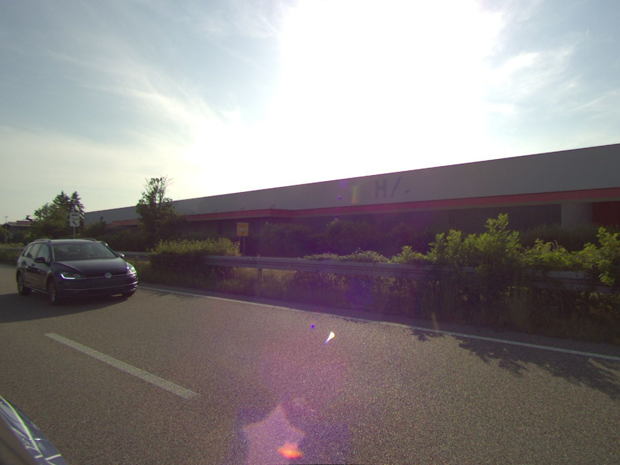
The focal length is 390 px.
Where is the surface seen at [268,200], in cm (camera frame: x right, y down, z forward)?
(-605, -452, 5736)

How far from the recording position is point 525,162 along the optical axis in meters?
34.1

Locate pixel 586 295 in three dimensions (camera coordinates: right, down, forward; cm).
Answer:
(432, 96, 586)

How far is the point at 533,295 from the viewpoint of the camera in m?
6.17

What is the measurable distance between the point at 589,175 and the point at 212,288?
3320 centimetres

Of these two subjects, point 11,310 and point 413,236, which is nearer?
point 11,310

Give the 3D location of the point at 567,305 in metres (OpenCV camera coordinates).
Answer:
(4.11, 1.13, 5.99)

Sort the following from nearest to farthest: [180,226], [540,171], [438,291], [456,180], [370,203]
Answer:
[438,291] < [540,171] < [456,180] < [370,203] < [180,226]

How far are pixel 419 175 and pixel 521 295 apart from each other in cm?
3641

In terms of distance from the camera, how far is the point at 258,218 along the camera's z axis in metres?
52.6

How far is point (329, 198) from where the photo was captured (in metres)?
49.6

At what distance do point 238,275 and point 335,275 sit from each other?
3.51 meters

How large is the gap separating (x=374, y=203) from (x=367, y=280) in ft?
122

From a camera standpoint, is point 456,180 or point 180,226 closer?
point 456,180

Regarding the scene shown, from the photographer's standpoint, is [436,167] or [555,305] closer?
[555,305]

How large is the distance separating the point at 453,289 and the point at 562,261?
1.80m

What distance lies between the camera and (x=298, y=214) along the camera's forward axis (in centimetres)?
5348

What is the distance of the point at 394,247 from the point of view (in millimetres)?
31720

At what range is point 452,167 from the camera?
38705 mm

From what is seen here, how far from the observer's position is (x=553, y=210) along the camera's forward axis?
32.7 m

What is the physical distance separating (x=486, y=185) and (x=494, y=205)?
2080mm

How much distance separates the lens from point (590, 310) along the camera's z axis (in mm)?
5694

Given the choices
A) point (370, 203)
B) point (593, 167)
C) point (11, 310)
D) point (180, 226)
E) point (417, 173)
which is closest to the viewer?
point (11, 310)
